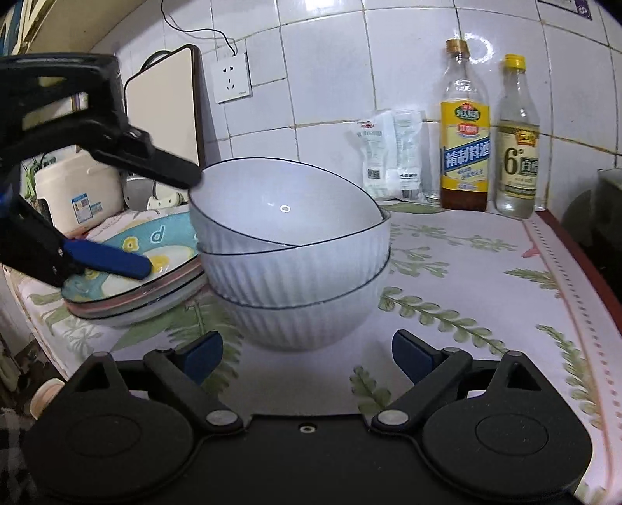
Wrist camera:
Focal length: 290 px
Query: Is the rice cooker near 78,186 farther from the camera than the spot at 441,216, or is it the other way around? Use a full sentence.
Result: Comparing the spot at 441,216 and the rice cooker near 78,186, the more distant object is the rice cooker near 78,186.
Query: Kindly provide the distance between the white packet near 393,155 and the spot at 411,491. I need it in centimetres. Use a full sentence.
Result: The straight-line distance between the white packet near 393,155 and the spot at 411,491 is 43.5 centimeters.
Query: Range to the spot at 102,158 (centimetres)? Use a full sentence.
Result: Relative to the camera, the spot at 102,158 sits at a depth of 9.0 centimeters.
